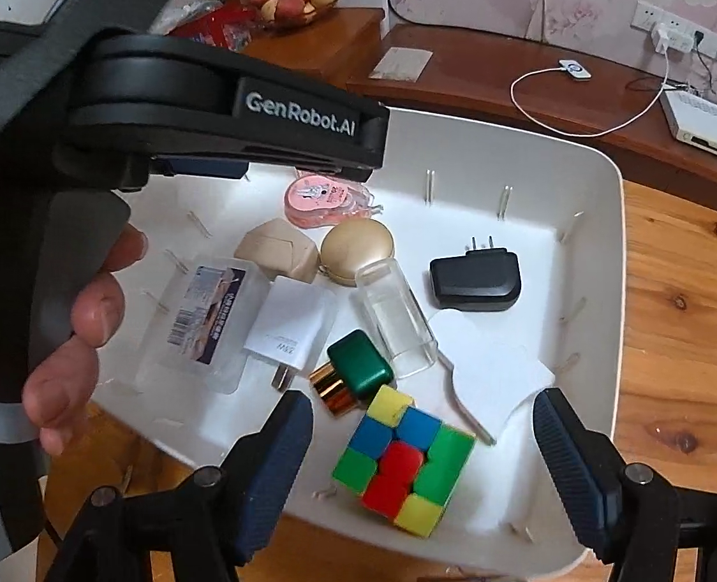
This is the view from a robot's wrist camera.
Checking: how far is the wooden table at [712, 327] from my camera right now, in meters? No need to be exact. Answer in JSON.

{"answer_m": 0.21}

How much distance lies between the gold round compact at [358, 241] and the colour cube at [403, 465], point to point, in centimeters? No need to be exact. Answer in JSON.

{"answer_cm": 16}

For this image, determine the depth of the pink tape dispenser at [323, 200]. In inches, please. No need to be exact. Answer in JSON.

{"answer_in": 12}

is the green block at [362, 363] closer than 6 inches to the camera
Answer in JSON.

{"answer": false}

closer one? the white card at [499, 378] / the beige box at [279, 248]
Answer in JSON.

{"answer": "white card"}

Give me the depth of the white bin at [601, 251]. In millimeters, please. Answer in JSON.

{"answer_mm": 196}

